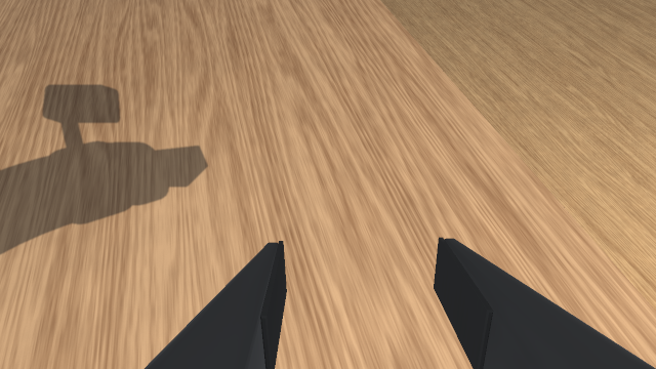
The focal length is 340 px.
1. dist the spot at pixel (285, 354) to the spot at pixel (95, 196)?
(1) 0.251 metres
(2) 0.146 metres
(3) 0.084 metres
1
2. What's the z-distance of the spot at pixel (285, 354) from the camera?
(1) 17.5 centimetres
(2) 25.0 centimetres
2
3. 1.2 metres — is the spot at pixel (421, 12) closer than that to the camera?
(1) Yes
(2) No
2
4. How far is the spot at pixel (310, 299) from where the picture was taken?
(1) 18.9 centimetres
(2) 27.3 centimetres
2
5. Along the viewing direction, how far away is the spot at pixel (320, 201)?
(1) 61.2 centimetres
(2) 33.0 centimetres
2
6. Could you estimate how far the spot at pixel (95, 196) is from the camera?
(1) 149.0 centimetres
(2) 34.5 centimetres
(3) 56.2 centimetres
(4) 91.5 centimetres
2
